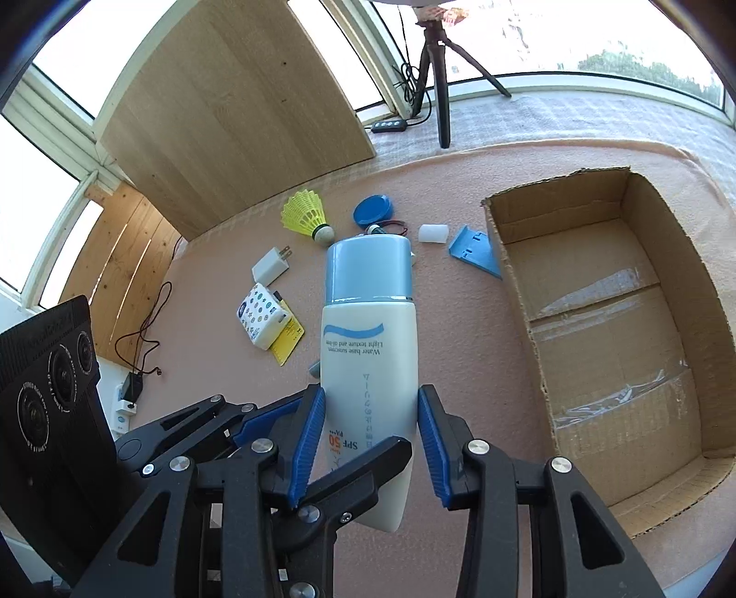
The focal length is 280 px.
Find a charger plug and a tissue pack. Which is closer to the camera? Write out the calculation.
Charger plug: pixel (272, 265), depth ≈ 35.8 cm
Tissue pack: pixel (261, 322), depth ≈ 31.1 cm
Comparison: 31.1 < 35.8
Closer: tissue pack
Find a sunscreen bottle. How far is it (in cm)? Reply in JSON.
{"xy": [370, 350], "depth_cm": 11.1}
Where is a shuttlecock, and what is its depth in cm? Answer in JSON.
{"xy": [307, 214], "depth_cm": 34.0}
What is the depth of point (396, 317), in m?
0.112
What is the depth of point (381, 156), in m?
0.390
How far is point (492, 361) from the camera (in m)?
0.214
